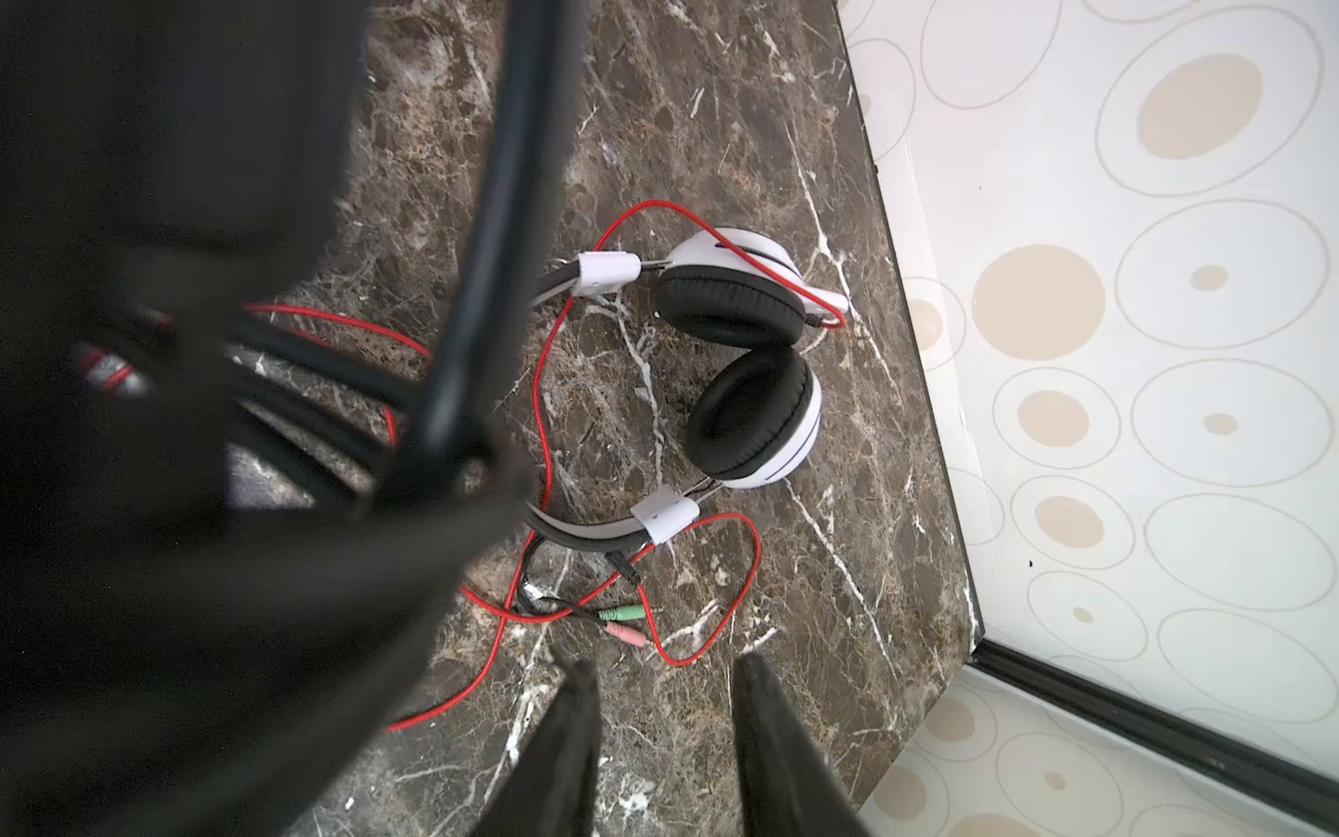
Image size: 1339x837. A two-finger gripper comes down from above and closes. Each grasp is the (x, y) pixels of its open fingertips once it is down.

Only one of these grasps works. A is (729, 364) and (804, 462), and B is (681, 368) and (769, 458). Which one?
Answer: A

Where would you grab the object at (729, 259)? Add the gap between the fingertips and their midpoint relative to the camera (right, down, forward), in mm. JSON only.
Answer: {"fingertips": [[732, 352], [794, 258]], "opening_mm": 79, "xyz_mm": [61, -65, 299]}

